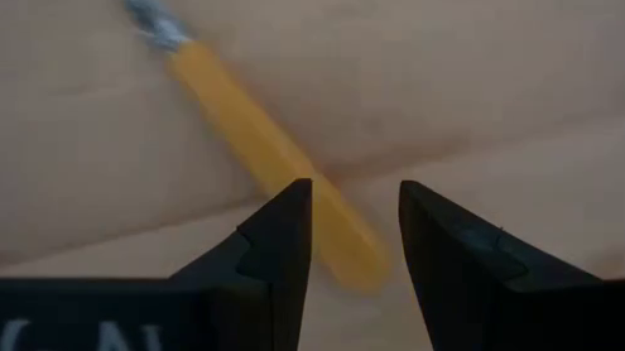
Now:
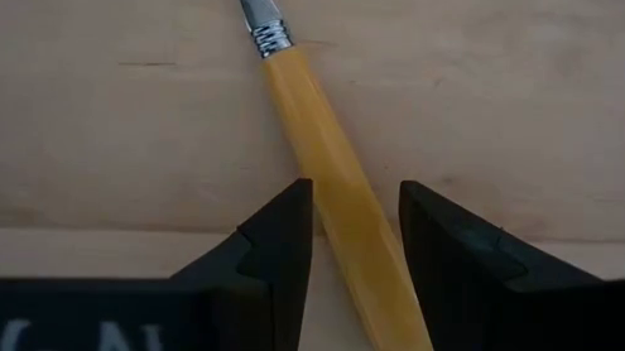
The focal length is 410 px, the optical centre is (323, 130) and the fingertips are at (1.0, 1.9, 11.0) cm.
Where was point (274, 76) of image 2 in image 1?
[182, 72]
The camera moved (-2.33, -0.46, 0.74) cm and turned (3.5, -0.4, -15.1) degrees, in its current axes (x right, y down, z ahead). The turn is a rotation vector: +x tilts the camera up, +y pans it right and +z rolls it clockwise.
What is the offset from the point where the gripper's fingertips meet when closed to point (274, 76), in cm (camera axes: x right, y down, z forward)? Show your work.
In image 1: (182, 72)
Lens distortion: small
Corrected for the turn = (182, 72) rotated by (-3.5, 0.4, 15.1) degrees = (203, 63)
Shift in x = 203 − 274 = -71 px
Pixels from centre = 203 − 323 = -120 px
Depth = (focal length × move right − pixels from centre × move ahead) / shift = (410 × (-2.33) − (-120) × 0.74) / (-71) = (-955.3 − (-88.8)) / (-71) = -866.5 / (-71) = 12.2 cm
Right of the camera = (x − centre x) × depth / focal length = (274 − 323) × 12.2 / 410 = -1.5 cm
Down from the camera = (y − centre y) × depth / focal length = (76 − 130) × 12.2 / 410 = -1.6 cm
Offset = (right, down, depth) − fingertips = (-1.5, -1.6, 12.2) − (1.0, 1.9, 11.0) = (-2.5, -3.5, 1.2) cm
Between the fingers? no
